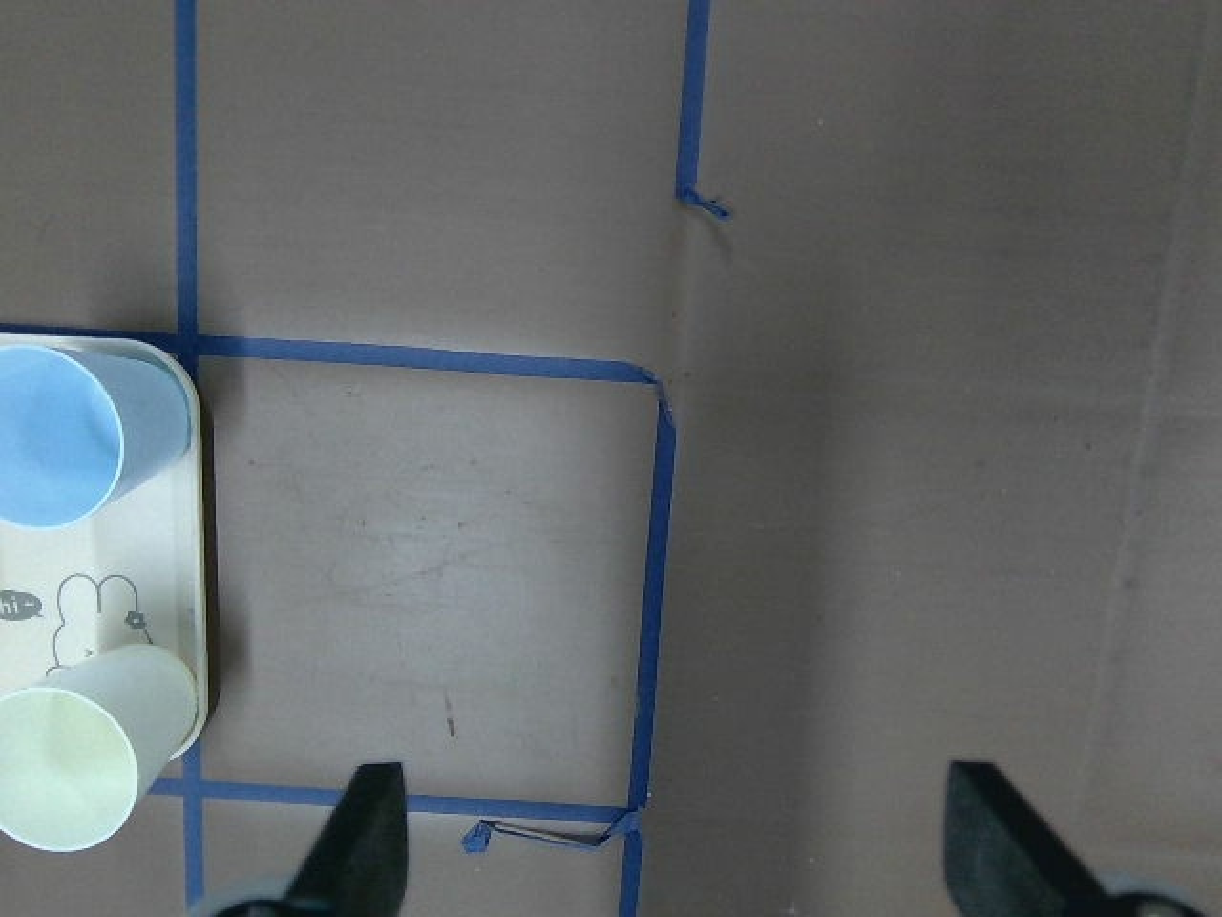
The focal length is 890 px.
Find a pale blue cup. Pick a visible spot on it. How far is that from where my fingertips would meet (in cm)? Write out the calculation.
Where the fingertips would meet: at (684, 780), depth: about 16.0 cm
Pale blue cup: at (90, 421), depth: about 44.4 cm
Forward = object depth - fingertip depth = 44.4 - 16.0 = 28.4 cm
Right of the fingertips: about -27.6 cm
Down from the fingertips: about -7.8 cm
Distance = sqrt(forward^2 + right^2 + down^2) = sqrt(28.4^2 + (-27.6)^2 + (-7.8)^2) = 40.4 cm
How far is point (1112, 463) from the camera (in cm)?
44.8
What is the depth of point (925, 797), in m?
0.479
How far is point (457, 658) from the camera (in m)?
0.467
